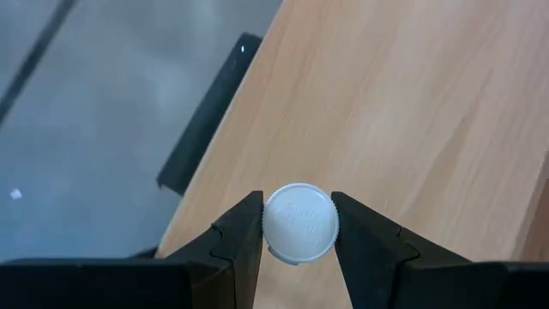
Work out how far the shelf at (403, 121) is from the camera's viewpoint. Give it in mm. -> Somewhere near 173 millimeters.
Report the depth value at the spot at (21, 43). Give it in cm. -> I'd say 86.1 centimeters.
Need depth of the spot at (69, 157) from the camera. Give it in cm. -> 79.3 centimeters.
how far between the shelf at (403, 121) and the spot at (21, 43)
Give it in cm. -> Just about 116.2 centimeters.
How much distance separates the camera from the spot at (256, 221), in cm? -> 8.1 centimeters.
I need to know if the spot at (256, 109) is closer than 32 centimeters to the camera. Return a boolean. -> true
